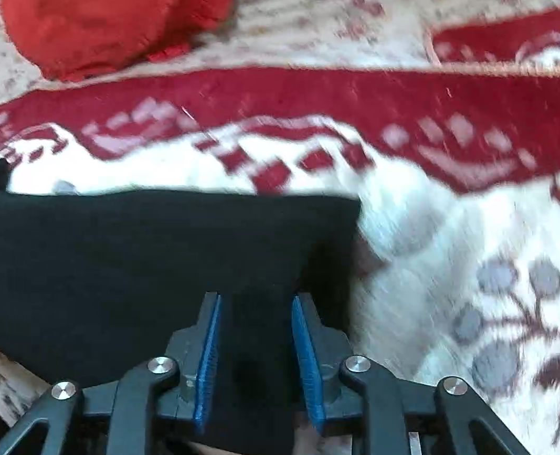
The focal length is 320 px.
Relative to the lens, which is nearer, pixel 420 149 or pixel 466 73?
pixel 420 149

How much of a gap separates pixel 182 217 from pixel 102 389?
108mm

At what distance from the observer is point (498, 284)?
15.0 centimetres

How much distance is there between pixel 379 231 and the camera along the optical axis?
178 millimetres

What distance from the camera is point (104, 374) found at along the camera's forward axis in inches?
5.08

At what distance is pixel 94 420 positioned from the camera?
5.9 cm

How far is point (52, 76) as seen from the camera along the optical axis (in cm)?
42.3

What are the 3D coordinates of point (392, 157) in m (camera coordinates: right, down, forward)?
(0.074, -0.045, 0.199)

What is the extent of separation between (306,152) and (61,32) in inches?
16.20

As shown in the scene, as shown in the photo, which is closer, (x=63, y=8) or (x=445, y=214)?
(x=445, y=214)

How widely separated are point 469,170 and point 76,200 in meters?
0.263

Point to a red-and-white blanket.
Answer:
(432, 216)

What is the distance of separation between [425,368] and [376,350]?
0.031 meters

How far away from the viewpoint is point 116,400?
6.0cm

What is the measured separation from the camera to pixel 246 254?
0.484 feet

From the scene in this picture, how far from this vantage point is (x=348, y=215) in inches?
6.43

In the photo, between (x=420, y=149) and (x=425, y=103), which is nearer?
(x=420, y=149)

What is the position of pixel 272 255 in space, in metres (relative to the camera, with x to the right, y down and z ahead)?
(-0.003, 0.013, 0.146)
